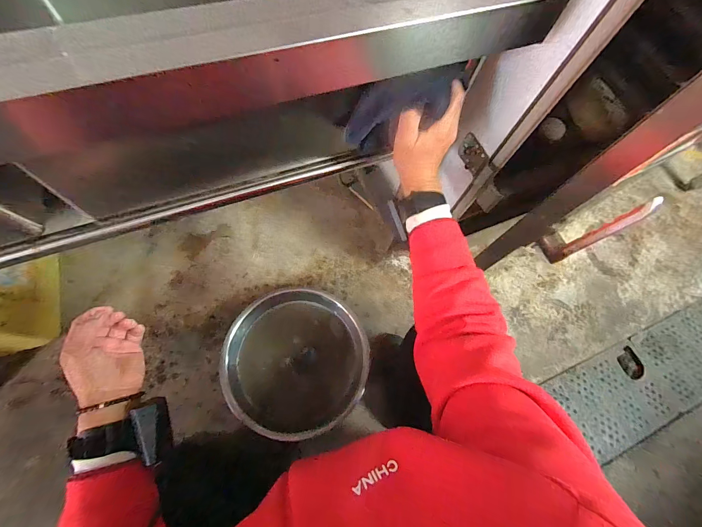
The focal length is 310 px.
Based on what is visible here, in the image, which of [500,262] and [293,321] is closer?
[293,321]

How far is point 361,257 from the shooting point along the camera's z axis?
1010 millimetres

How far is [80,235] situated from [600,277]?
1.40m

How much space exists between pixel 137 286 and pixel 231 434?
51.4cm

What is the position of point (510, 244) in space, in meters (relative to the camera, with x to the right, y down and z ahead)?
(0.307, -0.036, 0.590)

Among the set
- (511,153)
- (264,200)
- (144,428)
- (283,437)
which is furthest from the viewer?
(264,200)

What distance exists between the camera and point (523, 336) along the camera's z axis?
0.97 metres

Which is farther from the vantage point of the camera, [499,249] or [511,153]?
[499,249]

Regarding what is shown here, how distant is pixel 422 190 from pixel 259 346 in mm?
620

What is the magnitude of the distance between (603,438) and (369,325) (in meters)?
0.75

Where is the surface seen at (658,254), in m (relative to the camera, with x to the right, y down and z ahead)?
(1.126, -0.033, 1.123)

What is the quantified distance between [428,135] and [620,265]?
3.682 feet

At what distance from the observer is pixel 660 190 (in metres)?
1.17

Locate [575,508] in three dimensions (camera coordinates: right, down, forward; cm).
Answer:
(12.4, 13.5, 16.9)

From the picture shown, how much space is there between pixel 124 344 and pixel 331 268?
0.63 meters

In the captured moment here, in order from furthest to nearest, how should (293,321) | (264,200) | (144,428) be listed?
(264,200)
(293,321)
(144,428)

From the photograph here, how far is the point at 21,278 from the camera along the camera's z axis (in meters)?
0.73

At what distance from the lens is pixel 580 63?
370 millimetres

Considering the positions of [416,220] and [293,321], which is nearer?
[416,220]

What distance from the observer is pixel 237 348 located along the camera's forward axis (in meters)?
0.80

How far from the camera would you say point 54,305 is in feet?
2.78

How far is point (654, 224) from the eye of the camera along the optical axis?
3.817ft

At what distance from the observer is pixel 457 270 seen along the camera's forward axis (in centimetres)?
38.6
